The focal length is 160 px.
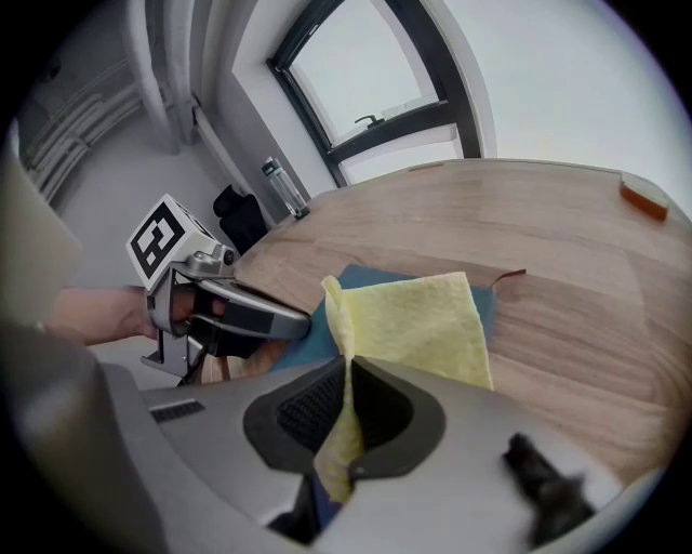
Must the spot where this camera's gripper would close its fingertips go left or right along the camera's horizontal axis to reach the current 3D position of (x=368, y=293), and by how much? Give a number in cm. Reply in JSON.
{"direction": "right", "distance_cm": 2.3}

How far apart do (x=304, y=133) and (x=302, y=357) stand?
1.32 m

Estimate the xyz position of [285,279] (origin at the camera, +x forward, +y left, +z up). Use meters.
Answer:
(0.287, 0.116, -0.006)

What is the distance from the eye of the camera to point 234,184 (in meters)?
1.21

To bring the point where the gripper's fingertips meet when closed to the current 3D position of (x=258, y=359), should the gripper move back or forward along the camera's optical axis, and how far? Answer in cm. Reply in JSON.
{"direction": "forward", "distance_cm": 6.3}

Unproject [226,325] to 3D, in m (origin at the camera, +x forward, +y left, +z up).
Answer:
(0.109, 0.098, -0.039)

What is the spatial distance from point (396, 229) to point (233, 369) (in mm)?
308

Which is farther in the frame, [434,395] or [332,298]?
[332,298]

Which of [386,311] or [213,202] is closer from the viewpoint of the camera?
[386,311]

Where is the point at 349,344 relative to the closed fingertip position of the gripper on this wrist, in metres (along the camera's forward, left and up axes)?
(0.008, -0.007, 0.003)

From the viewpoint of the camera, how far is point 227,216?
118.9 centimetres

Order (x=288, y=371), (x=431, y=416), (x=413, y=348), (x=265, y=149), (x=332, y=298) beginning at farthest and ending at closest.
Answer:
1. (x=265, y=149)
2. (x=332, y=298)
3. (x=413, y=348)
4. (x=288, y=371)
5. (x=431, y=416)

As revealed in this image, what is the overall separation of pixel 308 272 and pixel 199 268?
166 millimetres

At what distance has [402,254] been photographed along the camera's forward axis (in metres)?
0.19

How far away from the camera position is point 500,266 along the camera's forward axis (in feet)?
0.37

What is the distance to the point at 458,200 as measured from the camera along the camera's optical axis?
0.21 metres

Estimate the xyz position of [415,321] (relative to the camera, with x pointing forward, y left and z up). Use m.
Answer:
(0.110, -0.048, -0.033)

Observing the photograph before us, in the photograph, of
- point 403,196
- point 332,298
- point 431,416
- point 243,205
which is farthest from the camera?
point 243,205

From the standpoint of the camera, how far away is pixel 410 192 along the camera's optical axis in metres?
0.32

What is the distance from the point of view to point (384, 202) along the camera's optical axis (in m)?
0.34

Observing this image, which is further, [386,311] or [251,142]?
[251,142]

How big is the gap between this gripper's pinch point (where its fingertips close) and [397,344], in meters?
0.04

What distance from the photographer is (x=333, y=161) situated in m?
1.05

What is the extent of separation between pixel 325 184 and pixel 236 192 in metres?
0.88

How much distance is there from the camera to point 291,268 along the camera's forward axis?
0.31 meters

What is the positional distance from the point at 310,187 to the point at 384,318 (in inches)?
45.51

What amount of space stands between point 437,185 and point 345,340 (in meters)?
0.34
